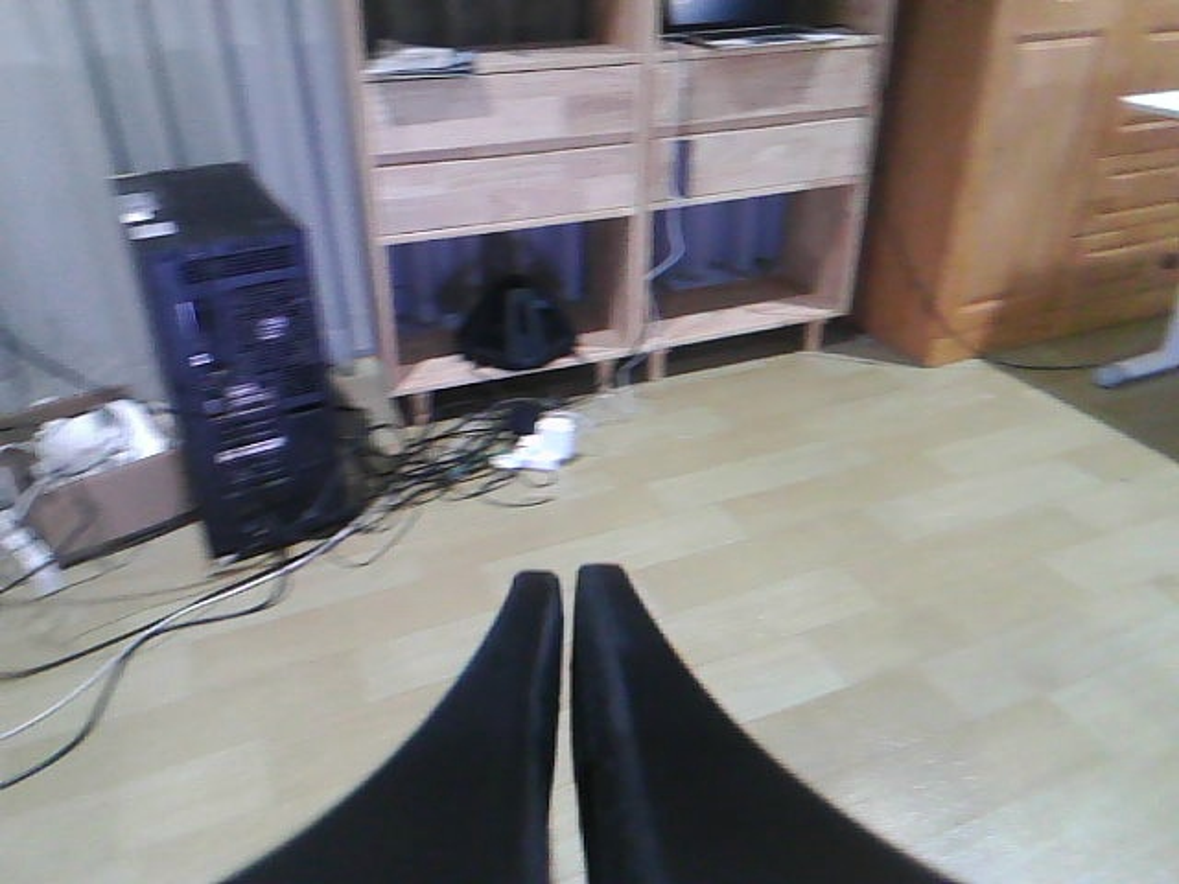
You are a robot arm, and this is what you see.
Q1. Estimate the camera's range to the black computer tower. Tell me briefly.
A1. Estimated at 4.5 ft.

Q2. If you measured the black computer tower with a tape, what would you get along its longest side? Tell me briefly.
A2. Probably 2.4 ft.

